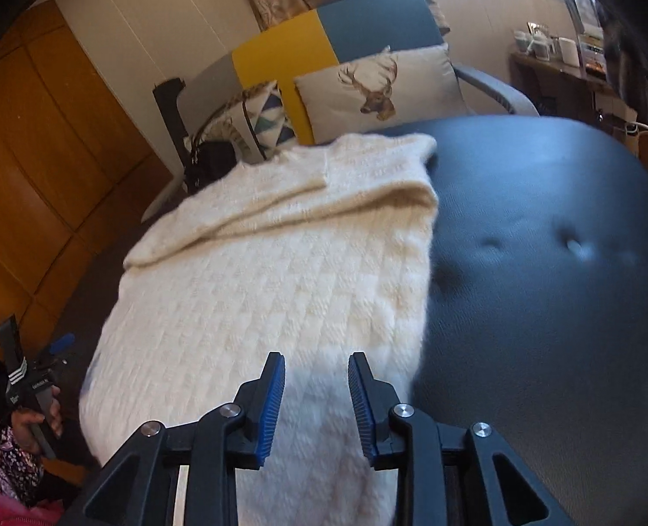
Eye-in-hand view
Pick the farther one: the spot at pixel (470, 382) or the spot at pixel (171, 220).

The spot at pixel (171, 220).

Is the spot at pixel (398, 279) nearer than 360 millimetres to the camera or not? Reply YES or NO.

YES.

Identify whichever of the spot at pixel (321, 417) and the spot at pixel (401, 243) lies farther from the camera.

The spot at pixel (401, 243).

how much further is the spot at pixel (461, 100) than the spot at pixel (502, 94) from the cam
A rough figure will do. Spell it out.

Two hundred twenty-two millimetres.

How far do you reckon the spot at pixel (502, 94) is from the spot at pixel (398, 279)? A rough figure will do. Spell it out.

Five hundred seventy-one millimetres.

